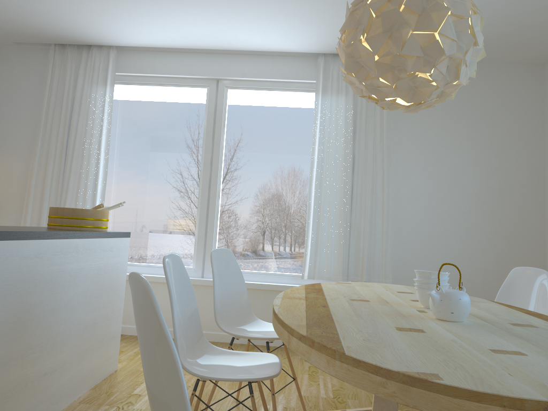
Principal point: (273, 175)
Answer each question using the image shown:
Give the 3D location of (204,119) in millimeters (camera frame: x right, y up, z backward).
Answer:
(-675, 546, -4614)

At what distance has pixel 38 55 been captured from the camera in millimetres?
4718

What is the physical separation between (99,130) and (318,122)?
2.10 metres

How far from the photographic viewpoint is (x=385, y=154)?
431 centimetres

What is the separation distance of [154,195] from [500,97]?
11.1 ft

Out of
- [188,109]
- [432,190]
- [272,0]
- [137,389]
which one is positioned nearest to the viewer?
[137,389]

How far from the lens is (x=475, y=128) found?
14.3 ft

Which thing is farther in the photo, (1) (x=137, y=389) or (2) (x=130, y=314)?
(2) (x=130, y=314)

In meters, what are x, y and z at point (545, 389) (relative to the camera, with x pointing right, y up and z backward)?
(0.56, -0.44, -0.98)

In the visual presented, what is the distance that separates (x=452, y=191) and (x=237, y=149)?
204cm

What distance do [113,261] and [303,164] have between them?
80.8 inches

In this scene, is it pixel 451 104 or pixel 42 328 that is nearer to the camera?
pixel 42 328

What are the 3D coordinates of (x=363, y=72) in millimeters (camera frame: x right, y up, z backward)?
(385, 443, -2034)

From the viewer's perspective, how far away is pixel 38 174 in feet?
14.8

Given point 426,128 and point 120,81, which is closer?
point 426,128

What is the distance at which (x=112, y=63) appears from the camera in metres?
4.62

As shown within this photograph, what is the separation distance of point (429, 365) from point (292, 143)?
11.6 feet

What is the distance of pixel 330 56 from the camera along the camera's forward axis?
447 centimetres

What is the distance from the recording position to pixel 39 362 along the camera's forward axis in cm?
229

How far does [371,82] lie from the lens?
2.03 m

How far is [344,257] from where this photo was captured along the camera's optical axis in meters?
4.18

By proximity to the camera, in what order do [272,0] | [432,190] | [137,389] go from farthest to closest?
[432,190] > [272,0] > [137,389]

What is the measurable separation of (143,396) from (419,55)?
2427mm
